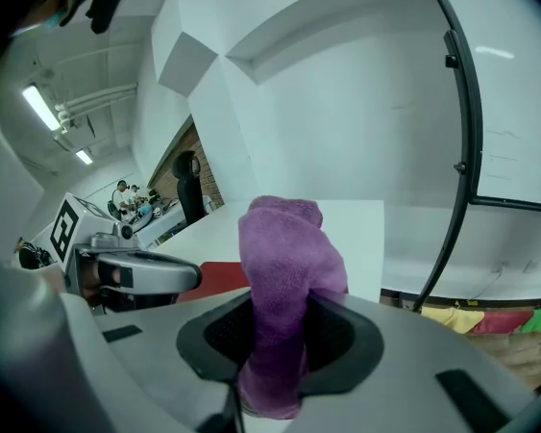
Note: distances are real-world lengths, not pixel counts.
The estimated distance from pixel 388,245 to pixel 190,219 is 42.8 in.
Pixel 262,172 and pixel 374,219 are 20.4 in apart.
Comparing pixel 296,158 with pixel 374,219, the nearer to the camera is pixel 374,219.
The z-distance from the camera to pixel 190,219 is 31.9 in.
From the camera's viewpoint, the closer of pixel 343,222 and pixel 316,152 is pixel 343,222.
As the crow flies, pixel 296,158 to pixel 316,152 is 4.4 in.
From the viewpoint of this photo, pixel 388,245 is 22.9 in away.
